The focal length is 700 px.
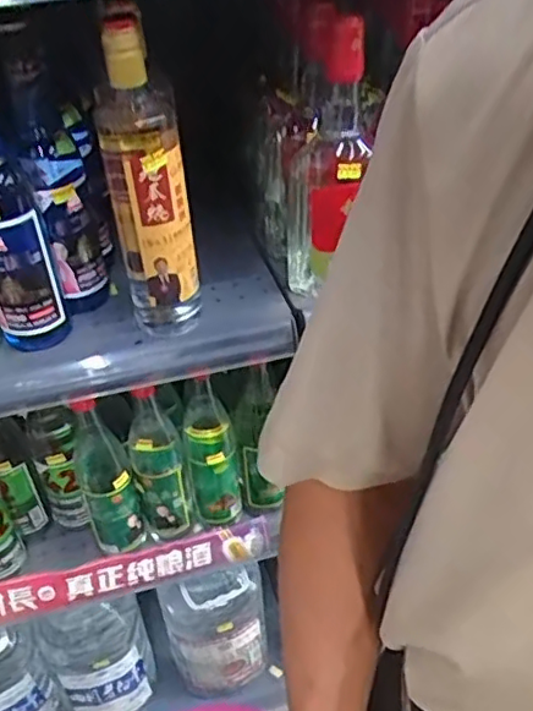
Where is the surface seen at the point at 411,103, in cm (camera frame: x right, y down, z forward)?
(4.8, -8.4, 23.7)

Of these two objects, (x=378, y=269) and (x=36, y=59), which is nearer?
(x=378, y=269)

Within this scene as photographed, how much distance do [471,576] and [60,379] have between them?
1.578ft

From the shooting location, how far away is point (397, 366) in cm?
30.0

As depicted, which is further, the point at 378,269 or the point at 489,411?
the point at 378,269

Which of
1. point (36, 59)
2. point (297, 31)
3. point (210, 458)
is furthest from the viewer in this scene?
point (210, 458)

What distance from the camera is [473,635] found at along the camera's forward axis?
0.894 ft

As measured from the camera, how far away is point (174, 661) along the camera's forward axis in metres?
1.130

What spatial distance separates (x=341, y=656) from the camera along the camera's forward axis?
15.49 inches

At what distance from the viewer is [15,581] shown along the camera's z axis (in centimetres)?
83.6

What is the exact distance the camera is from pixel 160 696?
1.090 m

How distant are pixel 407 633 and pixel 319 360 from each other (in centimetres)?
13.8

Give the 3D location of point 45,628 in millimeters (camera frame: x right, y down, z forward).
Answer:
(-297, 367, 921)

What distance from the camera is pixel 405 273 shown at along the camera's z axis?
266 mm

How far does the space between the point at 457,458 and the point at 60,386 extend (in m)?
0.482

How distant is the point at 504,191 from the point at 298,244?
0.504 m

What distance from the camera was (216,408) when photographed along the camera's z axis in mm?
810

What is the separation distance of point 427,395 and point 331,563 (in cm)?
13.8

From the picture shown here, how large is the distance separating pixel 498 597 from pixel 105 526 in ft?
2.128

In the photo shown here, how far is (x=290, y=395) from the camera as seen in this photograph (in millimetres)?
319

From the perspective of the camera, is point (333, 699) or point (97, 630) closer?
point (333, 699)

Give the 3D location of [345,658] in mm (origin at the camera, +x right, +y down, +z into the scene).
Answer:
(45, 174, 393)

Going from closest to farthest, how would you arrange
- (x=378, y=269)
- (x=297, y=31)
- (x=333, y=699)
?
(x=378, y=269) < (x=333, y=699) < (x=297, y=31)
